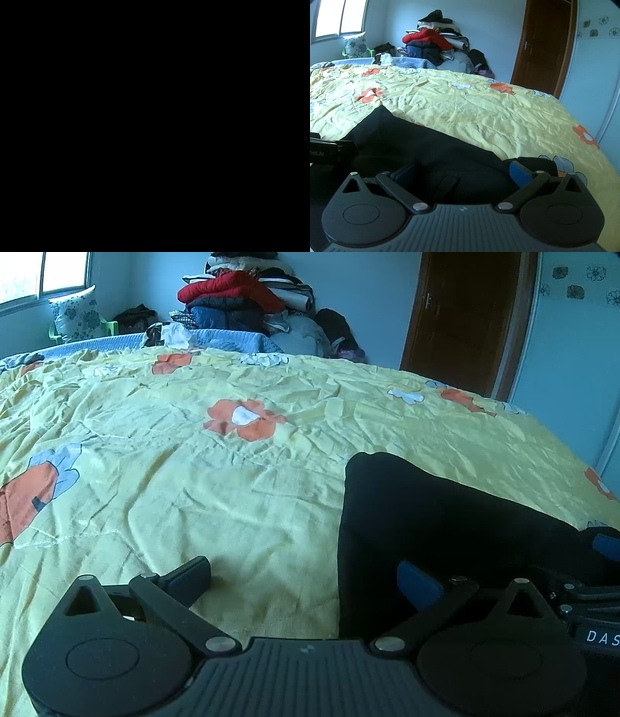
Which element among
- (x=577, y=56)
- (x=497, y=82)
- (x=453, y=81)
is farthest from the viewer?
(x=577, y=56)

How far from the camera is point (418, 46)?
1534 millimetres

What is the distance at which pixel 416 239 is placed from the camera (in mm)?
36

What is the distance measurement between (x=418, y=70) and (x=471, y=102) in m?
0.39

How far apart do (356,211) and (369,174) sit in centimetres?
9.4

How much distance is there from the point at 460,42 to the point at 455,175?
208.6 cm

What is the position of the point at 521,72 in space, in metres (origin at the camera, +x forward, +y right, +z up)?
(2.100, 0.917, 0.919)

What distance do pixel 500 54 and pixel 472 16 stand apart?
2.597 feet

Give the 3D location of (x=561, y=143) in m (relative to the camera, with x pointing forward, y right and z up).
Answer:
(0.245, 0.196, -0.027)

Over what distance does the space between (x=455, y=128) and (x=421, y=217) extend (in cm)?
19.2

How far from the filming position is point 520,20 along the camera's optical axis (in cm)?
170.3

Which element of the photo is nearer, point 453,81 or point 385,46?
point 453,81

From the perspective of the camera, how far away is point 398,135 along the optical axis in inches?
6.78

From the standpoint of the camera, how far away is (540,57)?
1.90m

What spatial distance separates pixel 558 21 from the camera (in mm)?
1474

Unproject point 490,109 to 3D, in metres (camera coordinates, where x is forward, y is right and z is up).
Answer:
(0.323, 0.059, 0.046)

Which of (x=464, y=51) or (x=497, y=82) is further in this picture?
(x=464, y=51)

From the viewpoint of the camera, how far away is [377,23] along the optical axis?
185.6 cm

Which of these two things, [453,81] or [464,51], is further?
[464,51]

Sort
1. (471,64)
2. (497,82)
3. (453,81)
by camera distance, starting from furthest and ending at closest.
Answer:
(471,64)
(497,82)
(453,81)

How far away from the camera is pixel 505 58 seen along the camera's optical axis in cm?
207.6

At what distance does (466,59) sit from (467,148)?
1.94 m

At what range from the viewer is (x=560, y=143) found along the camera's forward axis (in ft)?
0.80
